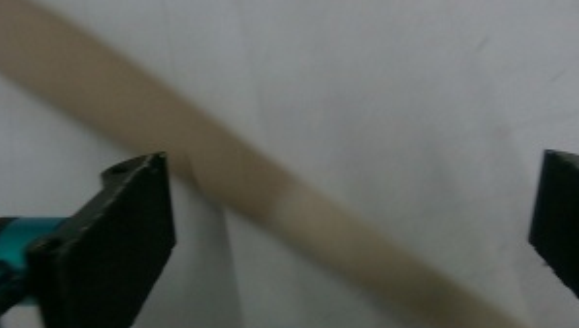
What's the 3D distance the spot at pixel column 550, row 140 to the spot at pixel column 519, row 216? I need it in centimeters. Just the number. 3.4
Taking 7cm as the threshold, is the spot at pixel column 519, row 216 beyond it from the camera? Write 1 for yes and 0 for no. 1
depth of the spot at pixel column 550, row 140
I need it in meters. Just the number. 0.160
